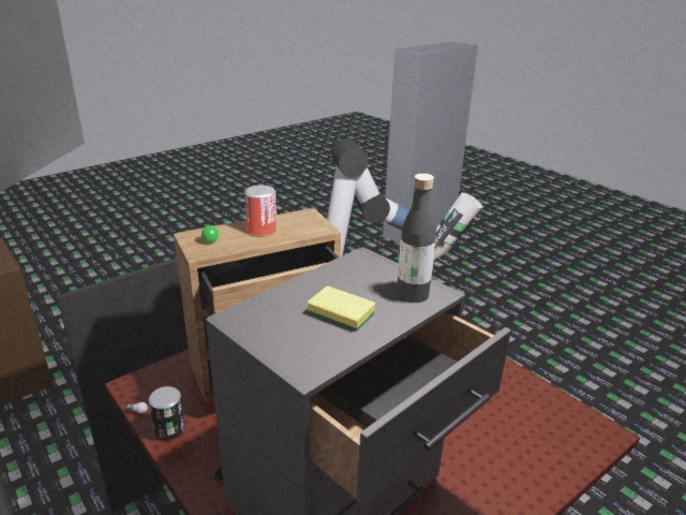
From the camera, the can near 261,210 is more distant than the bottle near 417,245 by 36.5cm.
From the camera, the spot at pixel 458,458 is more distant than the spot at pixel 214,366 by 32.2cm.
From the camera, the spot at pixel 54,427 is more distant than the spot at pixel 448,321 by 139.7cm.
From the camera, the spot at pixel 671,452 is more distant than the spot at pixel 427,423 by 162.4cm.
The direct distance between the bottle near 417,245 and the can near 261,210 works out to 49.7cm.
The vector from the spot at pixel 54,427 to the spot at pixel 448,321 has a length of 214.7cm.
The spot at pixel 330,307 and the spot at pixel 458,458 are 59.4cm apart.
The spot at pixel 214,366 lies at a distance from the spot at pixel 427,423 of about 38.6cm.
